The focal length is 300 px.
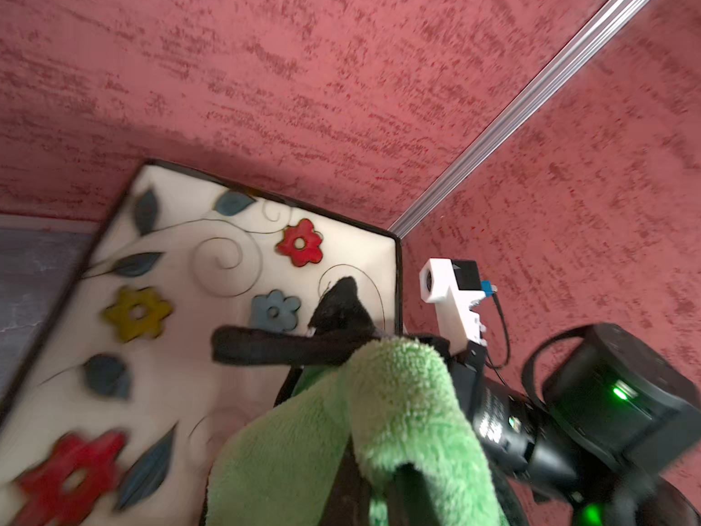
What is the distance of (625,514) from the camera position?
16.9cm

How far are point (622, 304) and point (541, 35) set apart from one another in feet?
1.434

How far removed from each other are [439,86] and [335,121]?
183 millimetres

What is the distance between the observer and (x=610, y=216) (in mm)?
481

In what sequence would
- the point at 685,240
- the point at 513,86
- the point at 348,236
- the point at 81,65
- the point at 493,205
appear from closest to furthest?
1. the point at 348,236
2. the point at 81,65
3. the point at 685,240
4. the point at 513,86
5. the point at 493,205

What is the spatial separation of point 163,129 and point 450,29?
0.410 meters

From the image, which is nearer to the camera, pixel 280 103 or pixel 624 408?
pixel 624 408

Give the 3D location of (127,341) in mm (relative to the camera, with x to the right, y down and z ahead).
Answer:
(-136, 46, 203)

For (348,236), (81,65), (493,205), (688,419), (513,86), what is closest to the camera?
(688,419)

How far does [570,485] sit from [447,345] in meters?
0.116

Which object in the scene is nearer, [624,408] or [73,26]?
[624,408]

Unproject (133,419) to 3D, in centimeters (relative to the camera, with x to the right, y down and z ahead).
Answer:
(-12.9, 8.8, 19.6)

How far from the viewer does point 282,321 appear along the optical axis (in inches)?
9.54

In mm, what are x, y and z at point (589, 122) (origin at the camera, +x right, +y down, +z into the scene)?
(428, -234, 505)

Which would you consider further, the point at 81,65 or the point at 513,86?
the point at 513,86

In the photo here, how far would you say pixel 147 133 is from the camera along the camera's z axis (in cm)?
42.4

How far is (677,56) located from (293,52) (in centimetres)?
56.9

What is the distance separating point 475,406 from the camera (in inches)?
7.23

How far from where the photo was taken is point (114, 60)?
346mm

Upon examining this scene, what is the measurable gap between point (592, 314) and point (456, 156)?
400 mm

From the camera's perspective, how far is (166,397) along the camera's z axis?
0.664 feet

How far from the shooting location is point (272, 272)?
0.812 feet

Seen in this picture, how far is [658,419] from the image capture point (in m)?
0.153
